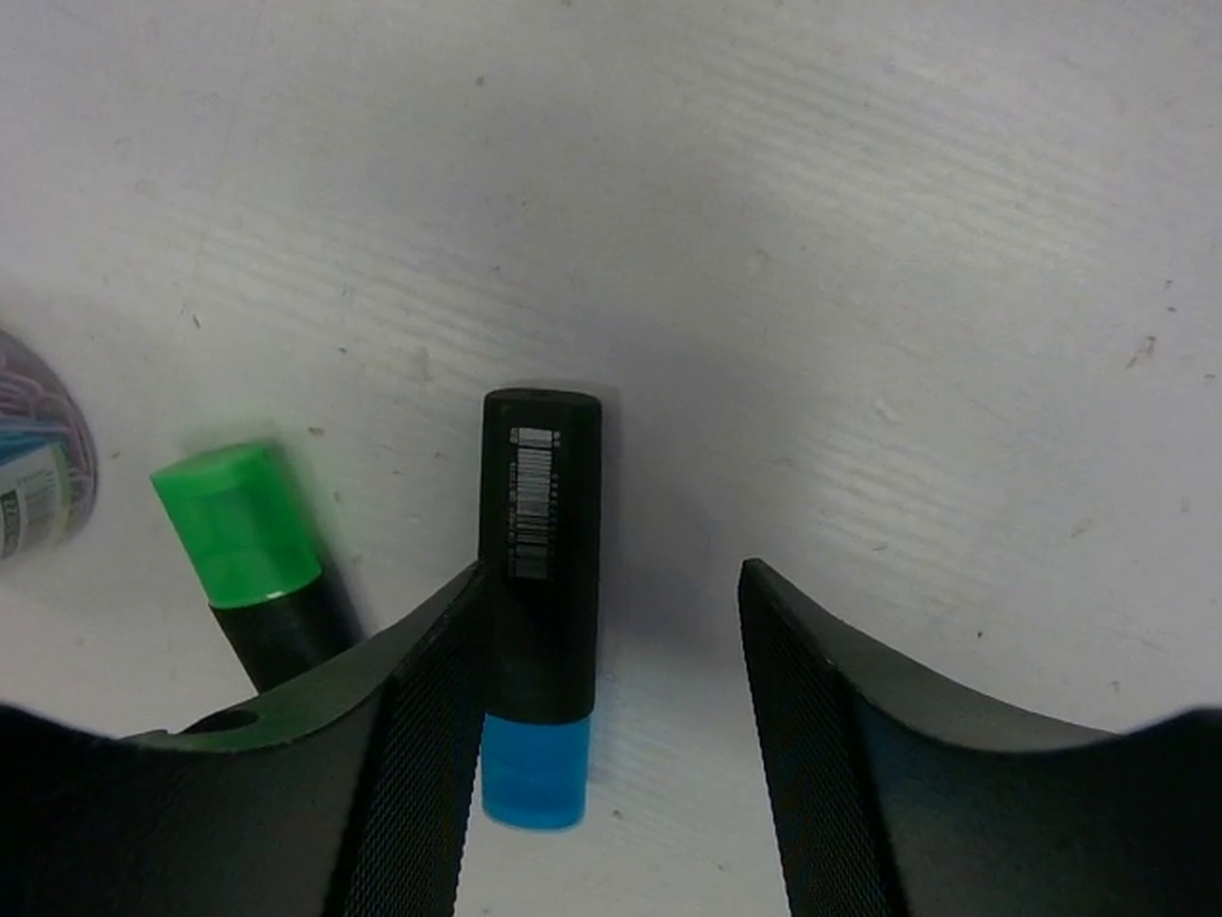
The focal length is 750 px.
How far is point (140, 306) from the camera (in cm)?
15.8
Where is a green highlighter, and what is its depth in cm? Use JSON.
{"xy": [226, 497], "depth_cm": 15.6}
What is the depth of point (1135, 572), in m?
0.16
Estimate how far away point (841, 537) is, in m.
0.16
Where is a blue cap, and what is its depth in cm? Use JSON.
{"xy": [537, 765], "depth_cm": 17.3}
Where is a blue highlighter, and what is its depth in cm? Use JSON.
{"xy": [541, 478], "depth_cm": 15.0}
